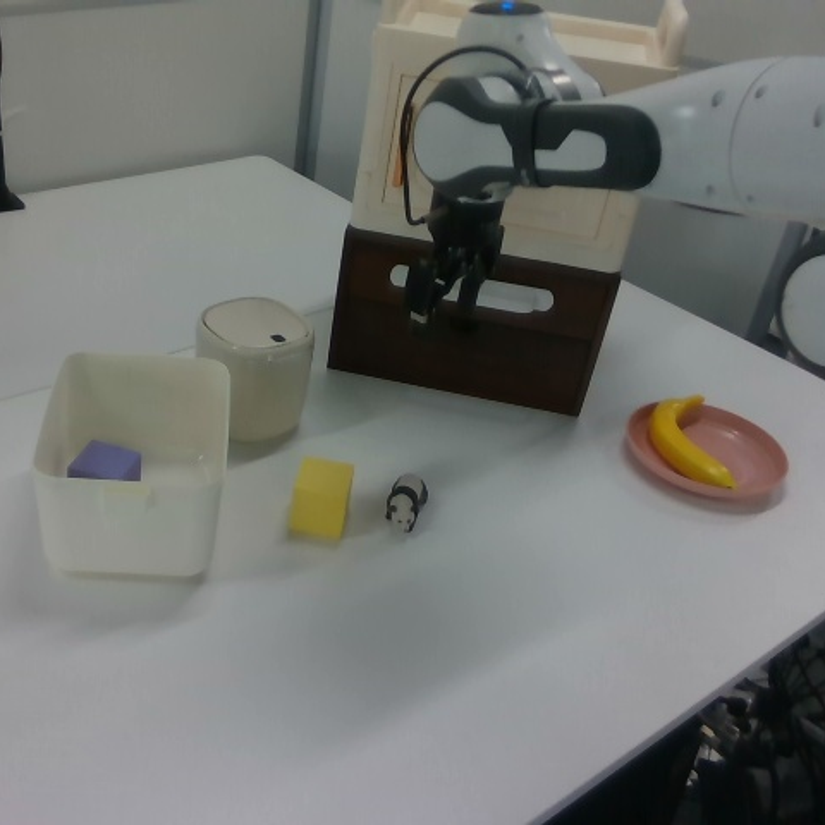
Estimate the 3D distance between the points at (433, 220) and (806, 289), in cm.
51.4
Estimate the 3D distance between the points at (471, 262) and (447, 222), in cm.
8.3
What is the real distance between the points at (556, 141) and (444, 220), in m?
0.281
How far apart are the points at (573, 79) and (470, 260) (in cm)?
25.6
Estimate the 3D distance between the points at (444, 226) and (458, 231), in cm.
1.5
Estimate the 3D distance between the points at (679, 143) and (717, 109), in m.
0.033
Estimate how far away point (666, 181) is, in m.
0.755
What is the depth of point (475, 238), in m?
1.077
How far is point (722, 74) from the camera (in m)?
0.730
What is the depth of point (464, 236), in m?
1.076
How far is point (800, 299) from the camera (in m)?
0.622
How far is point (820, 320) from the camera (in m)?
0.609
